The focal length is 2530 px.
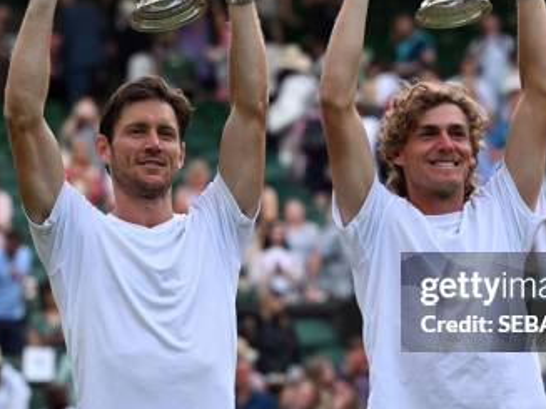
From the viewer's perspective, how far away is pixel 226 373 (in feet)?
20.9

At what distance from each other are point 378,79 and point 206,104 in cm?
407

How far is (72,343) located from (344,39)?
42.5 inches

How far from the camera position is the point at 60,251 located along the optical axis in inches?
255

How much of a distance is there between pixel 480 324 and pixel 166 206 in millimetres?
874

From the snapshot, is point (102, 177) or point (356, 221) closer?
point (356, 221)

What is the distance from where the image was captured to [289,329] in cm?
1533

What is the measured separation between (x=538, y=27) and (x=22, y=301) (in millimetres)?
9287

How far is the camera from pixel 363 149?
671 cm

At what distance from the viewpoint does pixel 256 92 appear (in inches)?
259

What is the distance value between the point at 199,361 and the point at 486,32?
46.5ft

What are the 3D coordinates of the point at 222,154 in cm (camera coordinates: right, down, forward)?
(-13, -13, 667)

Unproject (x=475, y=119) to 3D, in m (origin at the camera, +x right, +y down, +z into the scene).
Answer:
(0.54, -0.23, 6.78)

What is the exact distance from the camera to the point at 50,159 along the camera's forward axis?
254 inches

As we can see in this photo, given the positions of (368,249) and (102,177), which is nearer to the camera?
(368,249)

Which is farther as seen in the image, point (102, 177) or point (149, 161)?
point (102, 177)

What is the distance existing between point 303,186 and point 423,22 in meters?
11.6

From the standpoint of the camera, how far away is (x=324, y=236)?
16608 millimetres

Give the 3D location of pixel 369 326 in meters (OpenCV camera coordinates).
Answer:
(0.26, 0.32, 6.67)

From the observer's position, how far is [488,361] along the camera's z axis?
21.4ft

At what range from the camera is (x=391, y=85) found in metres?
17.3
